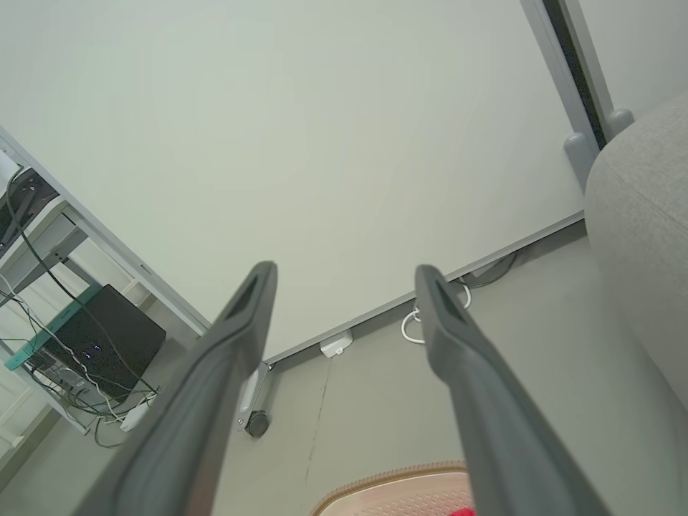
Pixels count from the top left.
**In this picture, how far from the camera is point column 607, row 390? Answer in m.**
I'd say 0.517 m.

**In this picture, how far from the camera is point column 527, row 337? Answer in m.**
I'd say 0.673 m.

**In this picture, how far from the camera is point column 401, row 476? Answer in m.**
I'd say 0.451 m.

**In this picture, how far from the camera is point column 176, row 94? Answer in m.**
I'd say 0.662 m.

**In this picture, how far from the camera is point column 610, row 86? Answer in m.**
I'd say 0.590 m.

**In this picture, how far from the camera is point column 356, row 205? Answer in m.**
I'd say 0.757 m.

